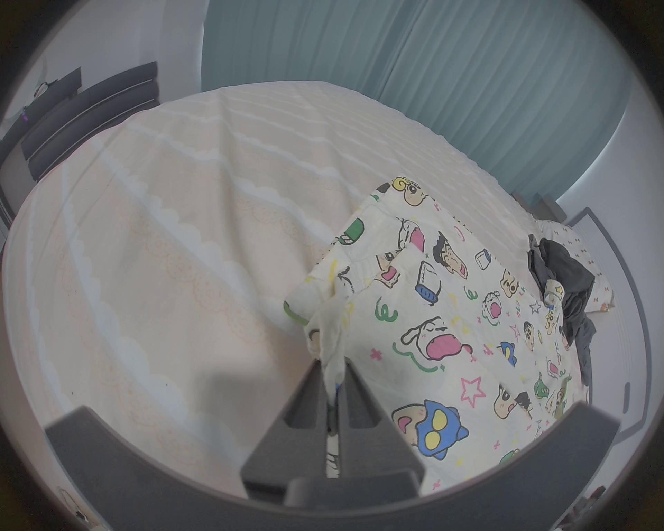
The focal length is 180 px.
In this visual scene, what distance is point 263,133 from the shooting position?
0.678 ft

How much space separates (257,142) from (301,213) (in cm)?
14.0

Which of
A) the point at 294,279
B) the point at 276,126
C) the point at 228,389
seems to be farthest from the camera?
the point at 276,126

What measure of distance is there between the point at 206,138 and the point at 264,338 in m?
0.243

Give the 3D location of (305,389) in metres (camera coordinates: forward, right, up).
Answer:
(0.062, -0.010, -0.049)

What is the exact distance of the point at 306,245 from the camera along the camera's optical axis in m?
0.125

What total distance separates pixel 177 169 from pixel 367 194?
0.200 meters

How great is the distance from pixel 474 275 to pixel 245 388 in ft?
0.813

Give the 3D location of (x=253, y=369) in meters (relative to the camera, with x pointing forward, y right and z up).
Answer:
(0.075, -0.037, -0.050)

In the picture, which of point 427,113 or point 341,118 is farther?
point 427,113

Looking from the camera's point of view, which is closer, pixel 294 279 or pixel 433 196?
pixel 294 279

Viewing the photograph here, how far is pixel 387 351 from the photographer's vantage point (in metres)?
0.099

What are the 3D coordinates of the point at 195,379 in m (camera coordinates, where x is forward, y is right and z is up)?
(0.065, -0.067, -0.056)

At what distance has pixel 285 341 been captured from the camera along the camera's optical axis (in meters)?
0.086

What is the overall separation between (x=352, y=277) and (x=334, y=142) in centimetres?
23.5

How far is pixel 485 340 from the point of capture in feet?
0.410

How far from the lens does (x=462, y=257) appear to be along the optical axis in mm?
189

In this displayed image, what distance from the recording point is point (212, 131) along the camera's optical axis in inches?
6.86

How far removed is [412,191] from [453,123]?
1.317 m

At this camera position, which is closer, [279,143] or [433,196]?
[279,143]

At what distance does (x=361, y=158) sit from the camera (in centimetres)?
24.0

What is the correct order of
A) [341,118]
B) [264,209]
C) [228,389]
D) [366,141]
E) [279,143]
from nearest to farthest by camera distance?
[228,389], [264,209], [279,143], [366,141], [341,118]

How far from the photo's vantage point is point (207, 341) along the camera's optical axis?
0.248 ft
